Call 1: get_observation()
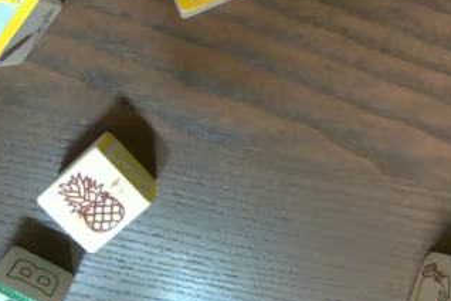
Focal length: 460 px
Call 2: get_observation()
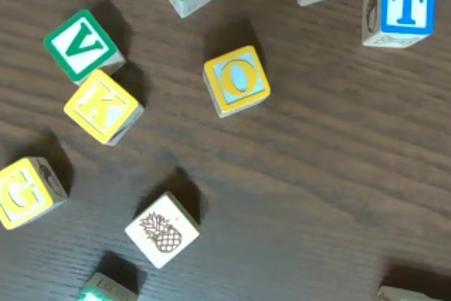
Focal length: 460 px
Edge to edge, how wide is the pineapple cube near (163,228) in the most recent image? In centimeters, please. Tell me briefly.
About 3.3 centimeters, judging by the image.
